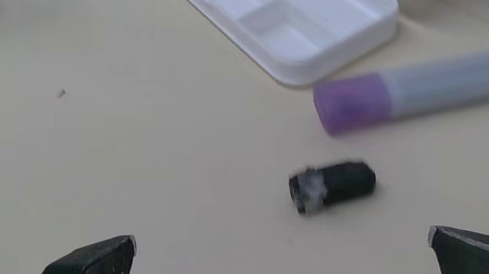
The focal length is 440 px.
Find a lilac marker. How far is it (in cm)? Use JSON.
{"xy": [386, 95], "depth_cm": 21.6}
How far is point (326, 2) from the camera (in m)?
0.273
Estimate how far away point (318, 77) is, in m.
0.243
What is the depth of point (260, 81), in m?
0.246
